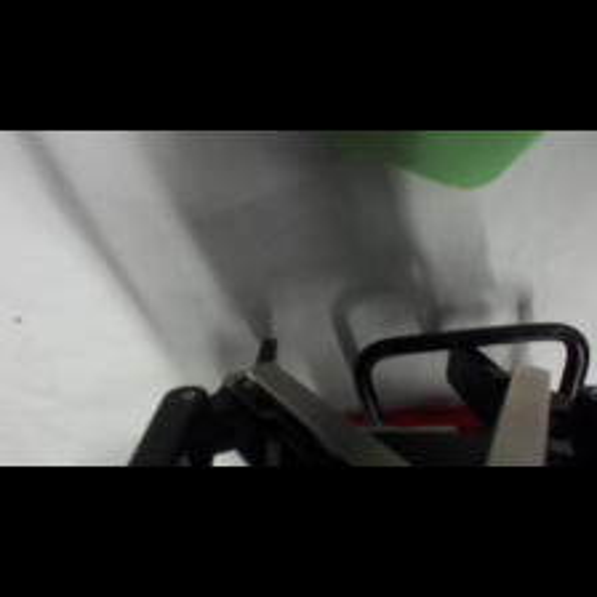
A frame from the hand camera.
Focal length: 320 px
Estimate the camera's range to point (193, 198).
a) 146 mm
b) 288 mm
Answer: a
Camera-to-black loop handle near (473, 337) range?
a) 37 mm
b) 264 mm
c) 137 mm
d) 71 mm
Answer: c
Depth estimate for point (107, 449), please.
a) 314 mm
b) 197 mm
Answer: b
